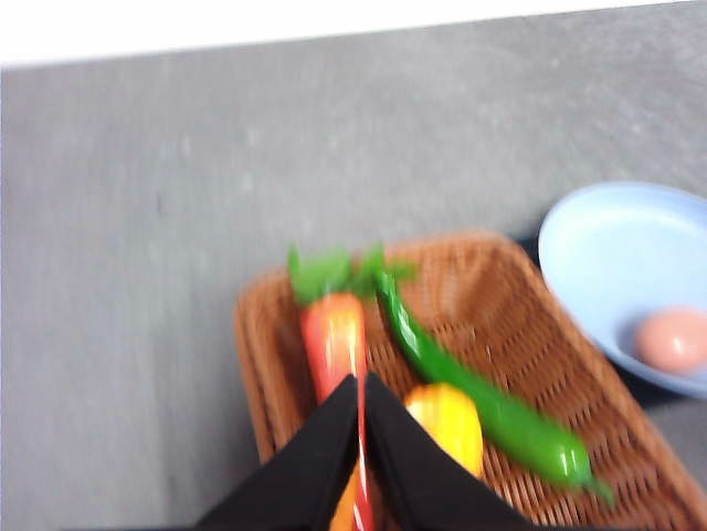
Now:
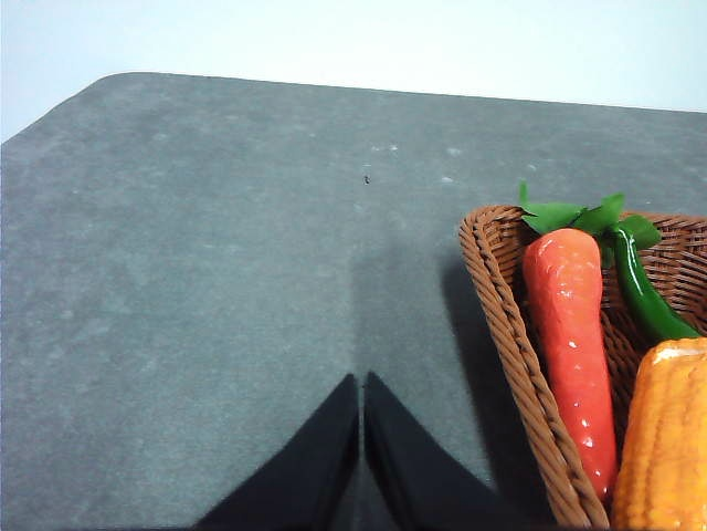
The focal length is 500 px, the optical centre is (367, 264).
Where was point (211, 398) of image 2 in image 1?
out of view
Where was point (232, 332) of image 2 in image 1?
[34, 463]
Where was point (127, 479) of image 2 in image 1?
out of view
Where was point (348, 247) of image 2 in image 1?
[146, 309]
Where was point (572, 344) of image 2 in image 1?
hidden
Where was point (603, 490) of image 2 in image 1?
out of view
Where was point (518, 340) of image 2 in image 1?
hidden
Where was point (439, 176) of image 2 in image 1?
[238, 178]
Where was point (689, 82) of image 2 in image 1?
out of view
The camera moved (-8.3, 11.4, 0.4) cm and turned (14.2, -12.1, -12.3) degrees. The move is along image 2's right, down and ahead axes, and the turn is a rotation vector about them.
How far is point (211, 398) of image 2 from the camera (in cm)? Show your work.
In image 1: out of view, so can't triangulate
Estimated depth ≈ 26.0 cm
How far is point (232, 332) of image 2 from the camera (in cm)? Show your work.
In image 1: (34, 463)
Lens distortion: small
Without the rotation = (34, 463) rotated by (-14.2, 12.1, 12.3) degrees = (96, 520)
Parallax in y = 520 − 332 = 188 px
Pixels from centre = 520 − 264 = 256 px
Depth = (focal length × move down − pixels from centre × move ahead) / parallax = (500 × 11.4 − 256 × 0.4) / 188 = (5700 − 102.4) / 188 = 5597.6 / 188 = 29.8 cm
